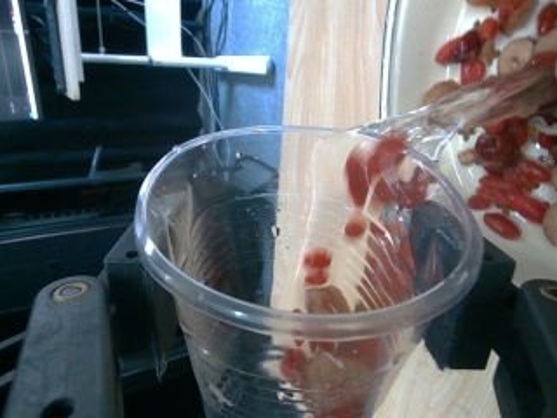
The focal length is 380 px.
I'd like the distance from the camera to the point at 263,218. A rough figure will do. 0.14 meters
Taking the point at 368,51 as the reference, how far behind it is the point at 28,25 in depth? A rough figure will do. 1.01 meters
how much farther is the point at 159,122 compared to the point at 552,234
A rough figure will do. 1.83 meters
